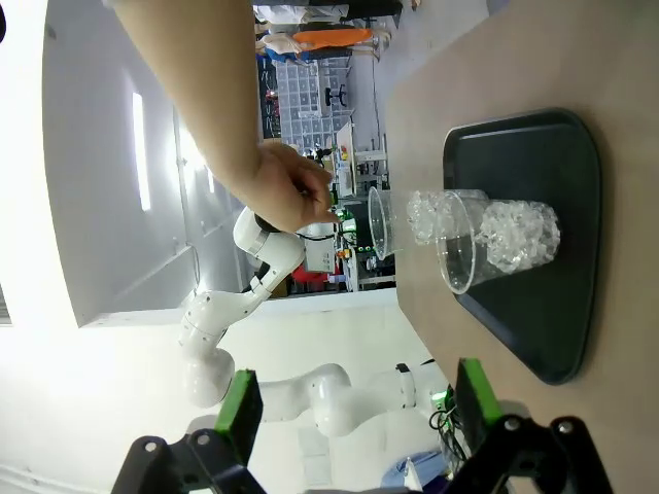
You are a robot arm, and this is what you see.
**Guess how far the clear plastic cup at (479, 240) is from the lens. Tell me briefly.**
Approximately 30.0cm.

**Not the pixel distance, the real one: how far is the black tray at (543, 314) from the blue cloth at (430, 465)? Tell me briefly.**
It's about 222.1cm.

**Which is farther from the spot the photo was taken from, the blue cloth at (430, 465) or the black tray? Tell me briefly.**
The blue cloth lies farther out.

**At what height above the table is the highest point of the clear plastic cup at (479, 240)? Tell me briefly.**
Its top is 10.4cm up.

